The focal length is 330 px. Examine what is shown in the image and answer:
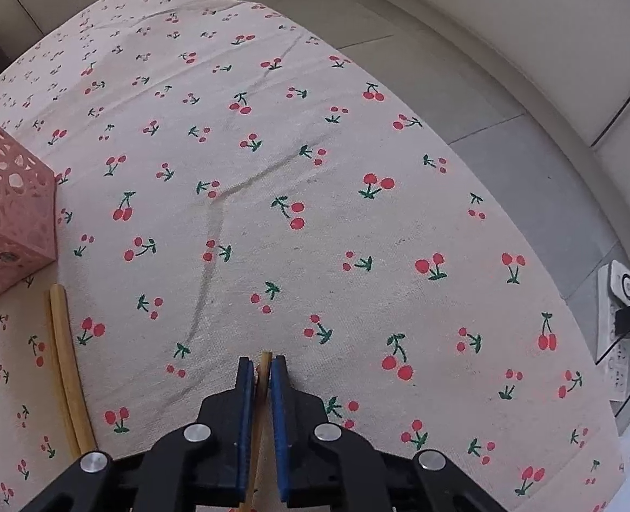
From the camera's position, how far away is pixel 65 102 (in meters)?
0.184

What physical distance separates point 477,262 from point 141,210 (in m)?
0.162

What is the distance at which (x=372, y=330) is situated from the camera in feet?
0.422

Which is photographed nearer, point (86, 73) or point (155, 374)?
point (155, 374)

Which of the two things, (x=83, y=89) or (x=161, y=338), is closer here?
(x=161, y=338)

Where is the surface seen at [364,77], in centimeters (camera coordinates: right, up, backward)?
(3.4, 10.9, -18.2)

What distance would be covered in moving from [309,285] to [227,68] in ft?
0.502

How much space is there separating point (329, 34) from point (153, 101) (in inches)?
22.67

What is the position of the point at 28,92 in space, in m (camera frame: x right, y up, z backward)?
(-0.259, 0.169, -0.200)

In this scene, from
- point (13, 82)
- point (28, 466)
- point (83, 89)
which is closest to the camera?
point (28, 466)

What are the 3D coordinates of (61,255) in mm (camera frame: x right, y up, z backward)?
(-136, 3, -143)

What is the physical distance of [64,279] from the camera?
0.138m

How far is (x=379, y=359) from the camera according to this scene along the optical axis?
124mm

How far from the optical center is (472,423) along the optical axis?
11.3 cm

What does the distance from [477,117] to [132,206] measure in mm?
573

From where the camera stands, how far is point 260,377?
0.397 feet

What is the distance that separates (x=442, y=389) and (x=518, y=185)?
1.552 feet

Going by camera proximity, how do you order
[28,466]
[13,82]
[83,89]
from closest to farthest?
[28,466], [83,89], [13,82]

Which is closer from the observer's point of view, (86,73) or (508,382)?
(508,382)

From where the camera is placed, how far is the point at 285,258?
0.140 metres

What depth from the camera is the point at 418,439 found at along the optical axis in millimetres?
112

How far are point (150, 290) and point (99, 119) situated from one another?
137 millimetres

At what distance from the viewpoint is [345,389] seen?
0.395 ft
